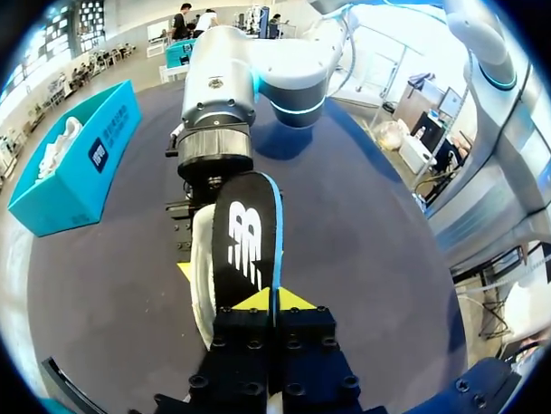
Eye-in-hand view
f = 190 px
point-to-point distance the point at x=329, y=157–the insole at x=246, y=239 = 13 in
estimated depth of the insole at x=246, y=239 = 5 in
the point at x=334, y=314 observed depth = 8 in
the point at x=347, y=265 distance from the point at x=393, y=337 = 6 in
